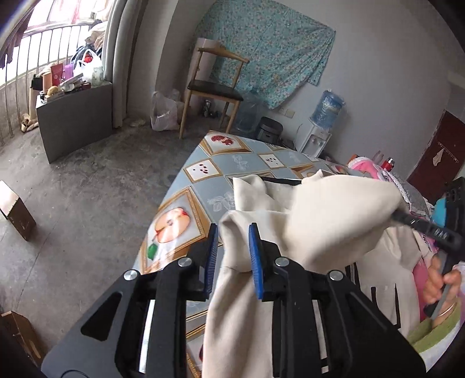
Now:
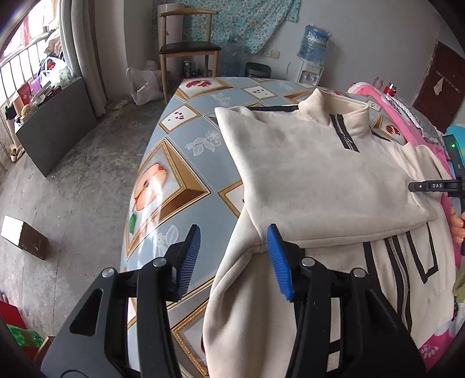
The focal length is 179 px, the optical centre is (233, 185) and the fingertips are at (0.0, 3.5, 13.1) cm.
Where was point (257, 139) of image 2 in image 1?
[260, 212]
